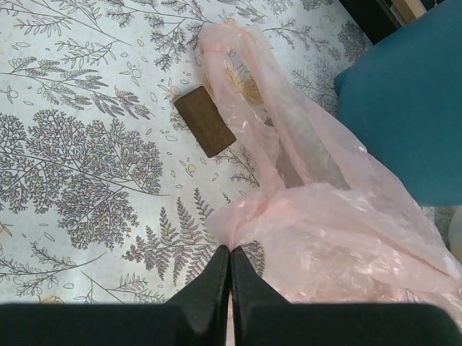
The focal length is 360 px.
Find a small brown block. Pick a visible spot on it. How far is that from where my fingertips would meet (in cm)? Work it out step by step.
Where the fingertips would meet: at (231, 248), depth ≈ 14.9 cm
Small brown block: at (196, 107), depth ≈ 32.1 cm
Forward = object depth − fingertip depth = 32.1 − 14.9 = 17.2 cm
Right of the fingertips ≈ -3.3 cm
Down from the fingertips ≈ -10.5 cm
Total distance = √(forward² + right² + down²) = √(17.2² + (-3.3)² + (-10.5)²) = 20.4 cm
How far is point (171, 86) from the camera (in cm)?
32.5
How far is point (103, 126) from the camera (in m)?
0.289
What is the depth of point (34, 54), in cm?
26.6
